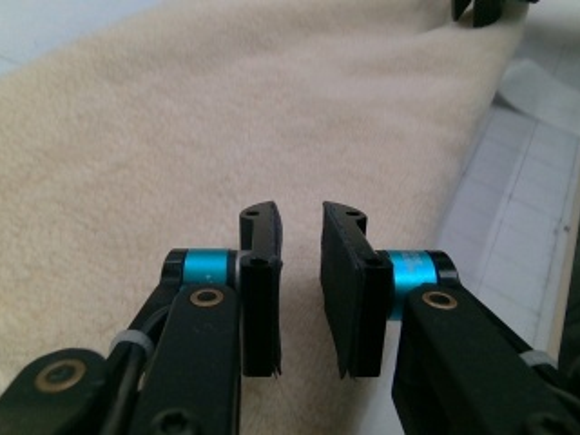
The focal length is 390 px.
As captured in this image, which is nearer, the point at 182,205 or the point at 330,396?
the point at 330,396

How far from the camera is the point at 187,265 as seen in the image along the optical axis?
0.083 m

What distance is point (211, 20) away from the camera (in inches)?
7.84

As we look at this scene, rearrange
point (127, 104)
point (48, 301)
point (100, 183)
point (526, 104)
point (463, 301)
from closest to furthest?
point (463, 301), point (48, 301), point (100, 183), point (127, 104), point (526, 104)

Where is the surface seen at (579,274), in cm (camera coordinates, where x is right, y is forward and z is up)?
(20.1, 28.8, -4.0)

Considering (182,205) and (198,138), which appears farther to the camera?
(198,138)

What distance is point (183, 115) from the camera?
6.86 inches

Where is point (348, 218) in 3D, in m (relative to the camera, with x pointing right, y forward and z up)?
(0.014, 0.098, 0.000)

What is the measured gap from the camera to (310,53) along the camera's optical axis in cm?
22.0

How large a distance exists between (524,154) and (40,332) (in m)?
0.237

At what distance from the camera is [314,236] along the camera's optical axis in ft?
0.468

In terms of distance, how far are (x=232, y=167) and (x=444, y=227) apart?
3.82 inches

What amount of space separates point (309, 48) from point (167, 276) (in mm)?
180

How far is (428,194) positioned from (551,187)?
0.080 meters

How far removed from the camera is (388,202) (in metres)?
0.166

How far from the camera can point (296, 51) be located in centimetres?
21.8

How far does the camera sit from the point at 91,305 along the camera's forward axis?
0.324ft
